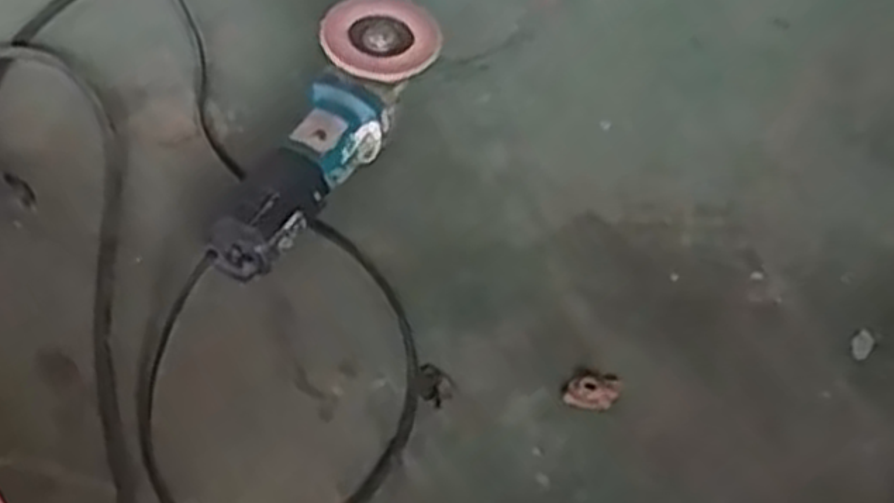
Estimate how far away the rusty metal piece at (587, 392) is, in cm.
83.8
